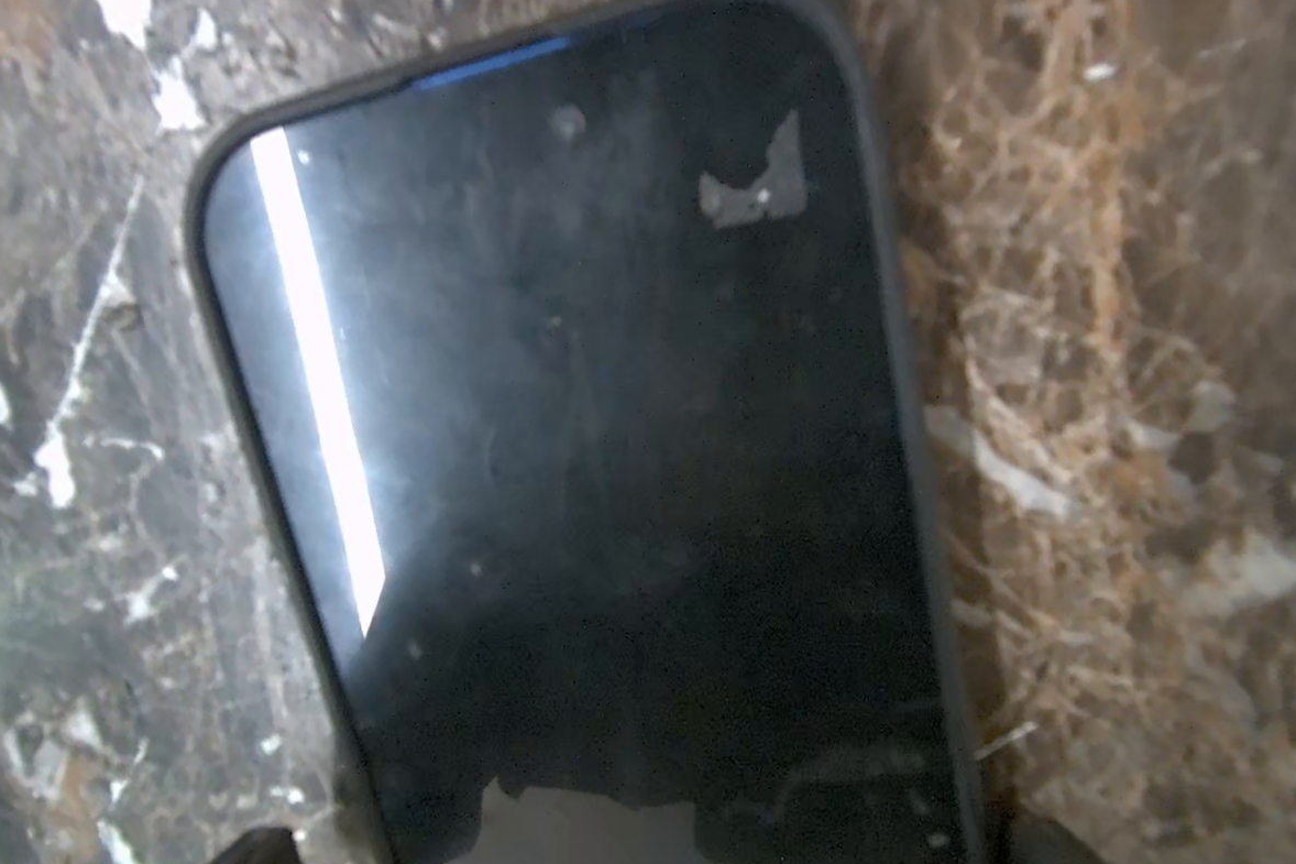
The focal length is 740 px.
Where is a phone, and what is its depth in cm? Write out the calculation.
Pixel: (551, 265)
Edges: (310, 621), (933, 529)
Apparent size = √((933 − 310)² + (621 − 529)²) = 630 px
Physical size ≈ 7.4 cm
Distance = focal length × physical size ÷ apparent size = 740 × 7.4 ÷ 630 = 8.7 cm
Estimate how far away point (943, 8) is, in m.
0.080
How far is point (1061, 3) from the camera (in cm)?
7.9
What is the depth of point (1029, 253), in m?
0.084
